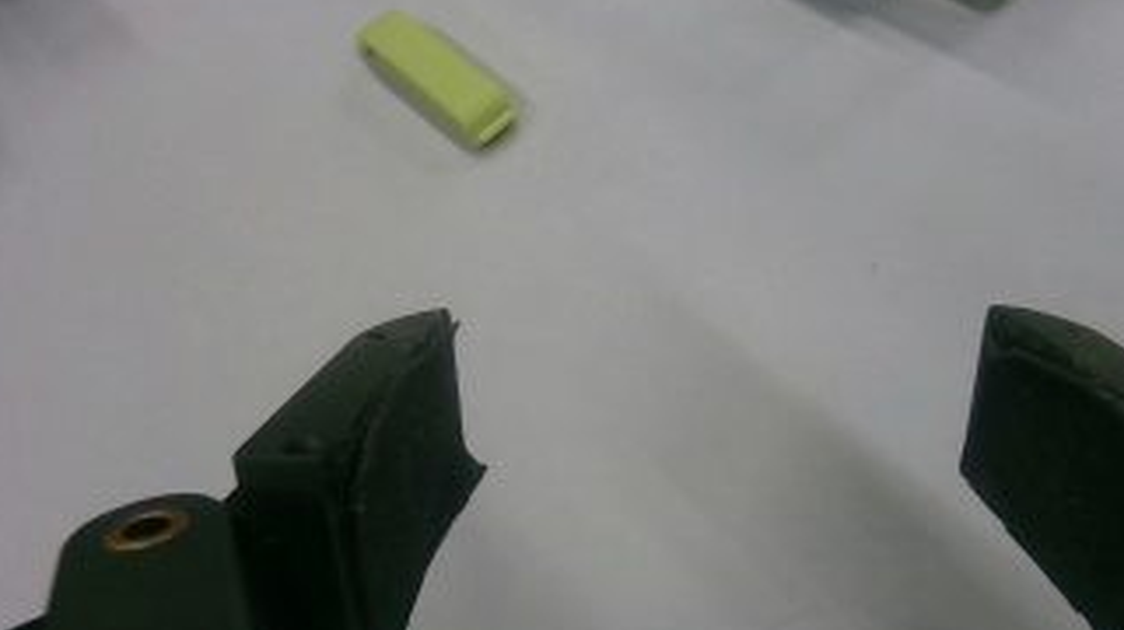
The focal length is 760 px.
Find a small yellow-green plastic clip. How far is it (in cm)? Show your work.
Location: (407, 50)
Edge pixels: (419, 97), (457, 50)
Size in pixels = √((457 - 419)² + (97 - 50)²) = 60 px
Physical size ≈ 1.5 cm
Distance from the camera = focal length · physical size / size in pixels = 760 · 1.5 / 60 = 19.0 cm
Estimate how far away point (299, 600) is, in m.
0.072
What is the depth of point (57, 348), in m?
0.194
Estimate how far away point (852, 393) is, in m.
0.142
